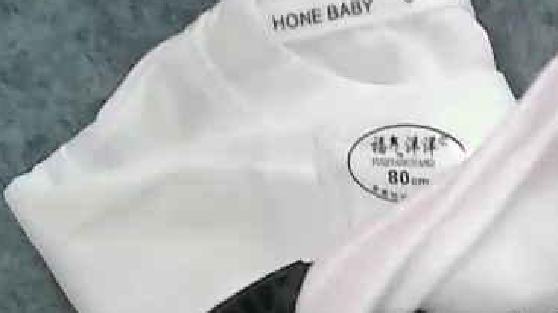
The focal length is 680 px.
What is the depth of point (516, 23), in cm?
19.7
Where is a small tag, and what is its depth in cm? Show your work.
Pixel: (396, 161)
Endpoints: (356, 181), (446, 134)
Apparent size = √((446 - 356)² + (181 - 134)²) = 102 px
Actual size ≈ 2.6 cm
Depth = focal length · actual size / apparent size = 680 · 2.6 / 102 = 17.3 cm
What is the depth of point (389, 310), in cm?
11.8
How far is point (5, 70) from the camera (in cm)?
18.6
